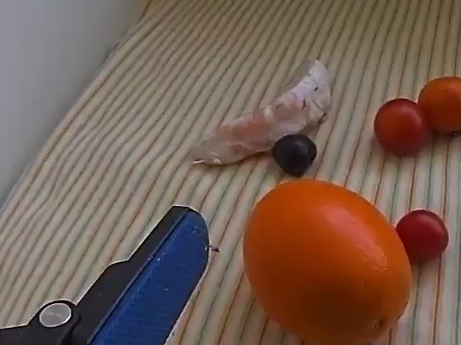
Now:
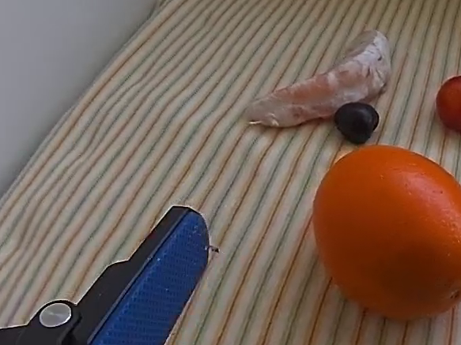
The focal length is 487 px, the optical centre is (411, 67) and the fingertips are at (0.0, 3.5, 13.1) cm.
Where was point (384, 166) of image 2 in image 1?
[303, 200]
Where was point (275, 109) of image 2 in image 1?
[216, 148]
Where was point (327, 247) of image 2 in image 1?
[257, 281]
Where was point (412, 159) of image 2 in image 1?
[330, 191]
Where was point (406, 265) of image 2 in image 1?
[327, 296]
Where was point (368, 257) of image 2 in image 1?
[293, 290]
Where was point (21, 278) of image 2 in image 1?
out of view
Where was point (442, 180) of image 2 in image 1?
[360, 209]
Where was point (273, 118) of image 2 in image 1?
[215, 156]
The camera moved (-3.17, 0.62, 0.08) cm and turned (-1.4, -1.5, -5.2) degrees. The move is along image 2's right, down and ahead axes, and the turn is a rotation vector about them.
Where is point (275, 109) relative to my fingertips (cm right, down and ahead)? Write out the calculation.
Match in image 1: (216, 148)
Lens distortion: too large to triangulate
Depth ≈ 25.7 cm
Right of the camera ≈ -7.4 cm
Down from the camera ≈ 2.3 cm
Offset = (right, down, depth) - fingertips = (-7.4, 2.3, 25.7) - (0.0, 3.5, 13.1) = (-7.4, -1.2, 12.6) cm
Between the fingers? no
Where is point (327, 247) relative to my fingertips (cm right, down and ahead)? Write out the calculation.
Match in image 1: (257, 281)
Lens distortion: too large to triangulate
Depth ≈ 16.8 cm
Right of the camera ≈ -3.1 cm
Down from the camera ≈ 6.6 cm
Offset = (right, down, depth) - fingertips = (-3.1, 6.6, 16.8) - (0.0, 3.5, 13.1) = (-3.1, 3.1, 3.7) cm
Between the fingers? no
